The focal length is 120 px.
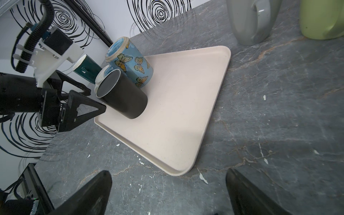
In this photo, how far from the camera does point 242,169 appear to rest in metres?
0.16

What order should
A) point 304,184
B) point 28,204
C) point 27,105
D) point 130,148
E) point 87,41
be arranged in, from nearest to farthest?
point 304,184 < point 27,105 < point 130,148 < point 28,204 < point 87,41

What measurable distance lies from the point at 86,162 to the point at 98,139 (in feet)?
0.21

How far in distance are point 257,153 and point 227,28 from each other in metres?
0.29

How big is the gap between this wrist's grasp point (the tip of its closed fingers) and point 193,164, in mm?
100

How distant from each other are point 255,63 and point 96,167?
42.0 cm

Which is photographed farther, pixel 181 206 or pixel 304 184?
pixel 181 206

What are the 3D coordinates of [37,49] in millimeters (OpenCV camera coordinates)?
(-203, -84, 186)

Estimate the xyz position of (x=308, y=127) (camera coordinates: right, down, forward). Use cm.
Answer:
(17.3, 2.3, 14.7)

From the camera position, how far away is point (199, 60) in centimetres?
29.7

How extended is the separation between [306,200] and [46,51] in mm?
385

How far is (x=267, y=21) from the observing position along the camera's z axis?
6.64 inches

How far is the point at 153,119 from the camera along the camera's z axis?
0.927 ft

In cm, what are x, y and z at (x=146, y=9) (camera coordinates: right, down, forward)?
(-10.4, -43.8, 57.3)

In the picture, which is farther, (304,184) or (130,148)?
(130,148)

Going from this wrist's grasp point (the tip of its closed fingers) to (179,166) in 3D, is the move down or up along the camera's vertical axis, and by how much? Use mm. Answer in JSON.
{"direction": "down", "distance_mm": 42}

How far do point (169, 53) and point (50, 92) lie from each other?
0.29 metres

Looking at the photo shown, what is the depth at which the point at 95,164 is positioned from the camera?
0.32 m

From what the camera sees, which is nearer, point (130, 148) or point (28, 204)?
point (130, 148)

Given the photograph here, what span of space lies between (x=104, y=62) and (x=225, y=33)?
66.8 centimetres

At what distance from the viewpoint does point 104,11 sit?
26.04 inches

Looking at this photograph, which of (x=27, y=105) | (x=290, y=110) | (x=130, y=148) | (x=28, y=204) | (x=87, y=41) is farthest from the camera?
(x=87, y=41)

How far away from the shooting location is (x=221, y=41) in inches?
11.61

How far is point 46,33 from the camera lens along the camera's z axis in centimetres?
18.3

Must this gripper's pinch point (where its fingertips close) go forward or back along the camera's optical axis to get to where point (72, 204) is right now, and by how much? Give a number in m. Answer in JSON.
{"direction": "back", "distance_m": 0.034}

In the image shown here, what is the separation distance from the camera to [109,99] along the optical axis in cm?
26.4

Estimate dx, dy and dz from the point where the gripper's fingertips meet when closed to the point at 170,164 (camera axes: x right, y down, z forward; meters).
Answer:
(0.005, 0.044, 0.116)
